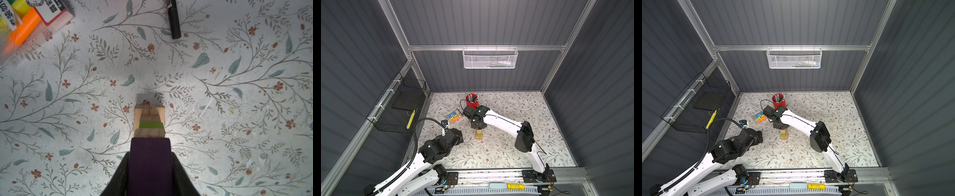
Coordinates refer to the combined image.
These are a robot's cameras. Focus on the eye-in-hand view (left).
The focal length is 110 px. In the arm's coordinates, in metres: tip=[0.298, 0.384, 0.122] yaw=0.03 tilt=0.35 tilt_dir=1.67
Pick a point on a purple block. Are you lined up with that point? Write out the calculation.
Purple block: at (150, 169)
Spot straight below the gripper: (149, 158)
Offset right in the image: about 0.001 m
Offset up in the image: about 0.006 m, ignoring height (the point only appears below the landing spot because of the viewpoint)
Image right, in the arm's axes = (cos(yaw), sin(yaw)) = (cos(0.03), sin(0.03)) = (1.000, 0.030)
Image up, in the arm's axes = (-sin(yaw), cos(yaw)) = (-0.030, 1.000)
Move = offset right * image right + offset up * image up = 0.001 * (1.000, 0.030) + 0.006 * (-0.030, 1.000) = (0.001, 0.006) m
Target = tip + move = (0.298, 0.384) + (0.001, 0.006) = (0.299, 0.390) m
Distance to move = sqrt(0.001^2 + 0.006^2) = 0.006 m
Lined up (within 0.02 m)? 0.006 < 0.02, so yes
